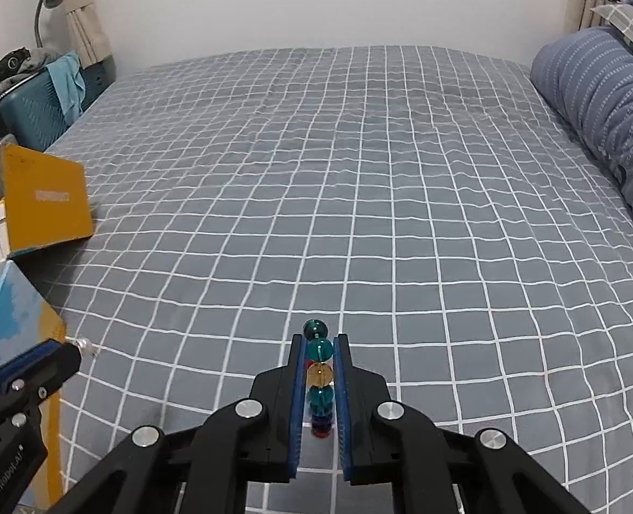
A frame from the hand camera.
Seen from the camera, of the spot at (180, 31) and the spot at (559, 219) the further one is the spot at (180, 31).
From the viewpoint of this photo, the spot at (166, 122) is 731 mm away.
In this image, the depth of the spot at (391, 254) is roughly 365 mm.
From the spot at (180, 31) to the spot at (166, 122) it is 498 mm.
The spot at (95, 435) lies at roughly 224 mm from the camera.
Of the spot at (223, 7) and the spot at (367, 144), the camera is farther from the spot at (223, 7).
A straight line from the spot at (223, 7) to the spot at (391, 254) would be 1031 mm long.
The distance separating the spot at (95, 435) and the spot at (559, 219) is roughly 629 mm.
